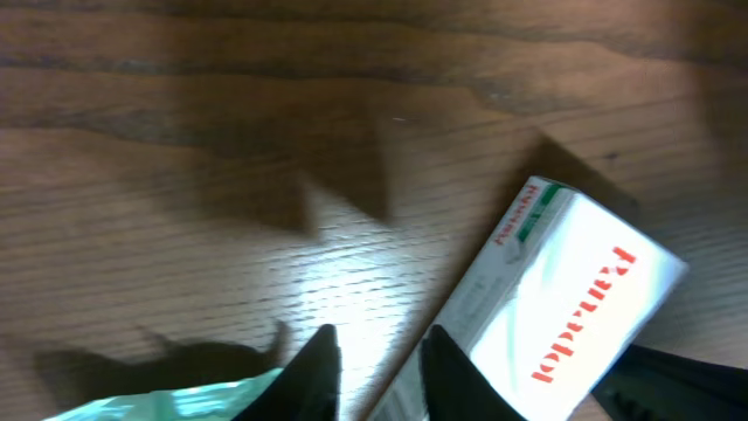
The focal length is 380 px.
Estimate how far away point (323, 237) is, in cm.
12.1
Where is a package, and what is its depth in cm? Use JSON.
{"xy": [569, 280], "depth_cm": 11.0}
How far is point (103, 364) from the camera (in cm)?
12.2
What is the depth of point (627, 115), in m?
0.13
